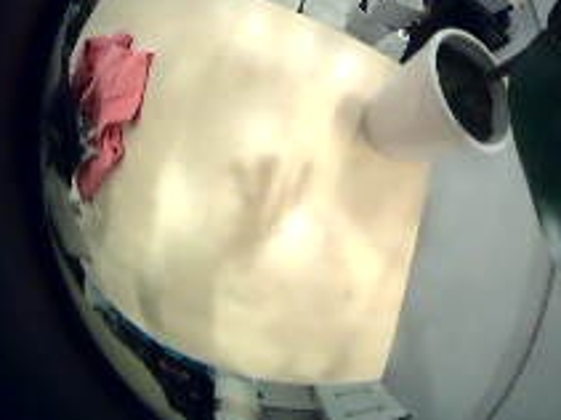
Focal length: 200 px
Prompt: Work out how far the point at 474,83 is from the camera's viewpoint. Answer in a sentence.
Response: The distance between the lens and the point at 474,83 is 4.8 inches.

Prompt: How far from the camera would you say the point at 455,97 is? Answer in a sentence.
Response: In this image, the depth of the point at 455,97 is roughly 7.3 inches.

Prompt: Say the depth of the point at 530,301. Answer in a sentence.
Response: The camera sees the point at 530,301 at a depth of 11.4 inches.

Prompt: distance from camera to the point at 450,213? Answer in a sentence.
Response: The depth of the point at 450,213 is 25.9 inches.

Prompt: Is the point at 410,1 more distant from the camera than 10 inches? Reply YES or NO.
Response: YES

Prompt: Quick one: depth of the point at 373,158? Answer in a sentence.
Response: In camera coordinates, the point at 373,158 has a depth of 13.6 inches.

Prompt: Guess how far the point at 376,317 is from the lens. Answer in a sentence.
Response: Looking through the camera, the point at 376,317 is about 15.4 inches away.

